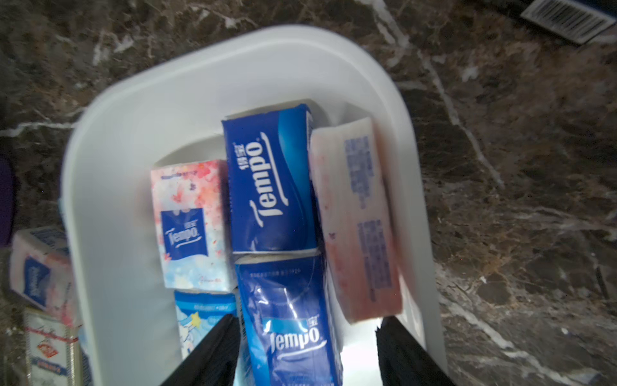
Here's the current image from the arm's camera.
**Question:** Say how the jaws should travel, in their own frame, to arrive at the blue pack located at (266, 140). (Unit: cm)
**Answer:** In the end effector's own frame, reaching the blue pack located at (266, 140) takes a move of 2.1 cm left, 6.2 cm up and 5.2 cm forward.

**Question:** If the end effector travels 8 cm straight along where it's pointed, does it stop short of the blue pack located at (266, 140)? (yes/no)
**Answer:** no

